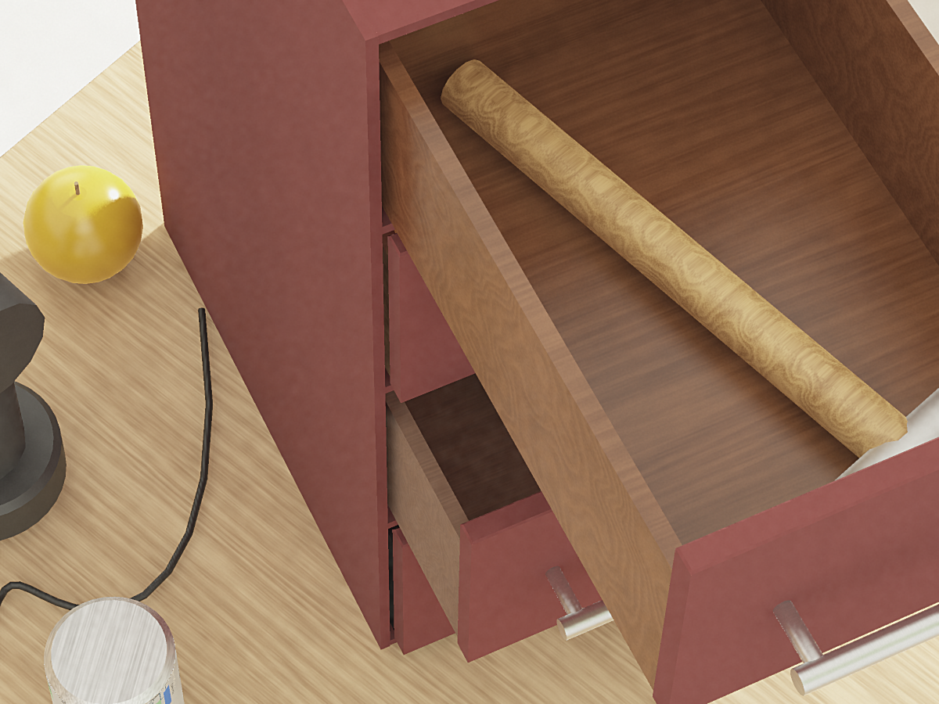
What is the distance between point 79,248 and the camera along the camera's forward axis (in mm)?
1700

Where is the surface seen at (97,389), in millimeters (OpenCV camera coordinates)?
(-215, 22, 1709)

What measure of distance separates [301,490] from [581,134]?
1.411 feet

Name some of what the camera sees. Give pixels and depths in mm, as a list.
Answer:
- hammer (688, 271): 1237 mm

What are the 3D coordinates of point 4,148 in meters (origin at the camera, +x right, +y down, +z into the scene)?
(-0.455, -0.200, 2.899)

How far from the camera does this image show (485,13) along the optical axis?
4.204 ft

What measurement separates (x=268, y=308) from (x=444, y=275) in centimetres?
34.6

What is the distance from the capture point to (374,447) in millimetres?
1438

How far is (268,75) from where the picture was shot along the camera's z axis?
1.351 metres

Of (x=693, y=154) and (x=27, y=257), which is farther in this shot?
(x=27, y=257)

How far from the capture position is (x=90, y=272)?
1713 millimetres

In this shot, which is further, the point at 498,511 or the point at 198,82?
the point at 198,82

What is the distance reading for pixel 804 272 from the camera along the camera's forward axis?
126.7 cm

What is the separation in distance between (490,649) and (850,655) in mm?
390

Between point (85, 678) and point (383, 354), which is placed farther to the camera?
point (85, 678)

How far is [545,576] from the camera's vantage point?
4.671 feet

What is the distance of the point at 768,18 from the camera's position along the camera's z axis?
1339mm

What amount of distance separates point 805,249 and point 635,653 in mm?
209
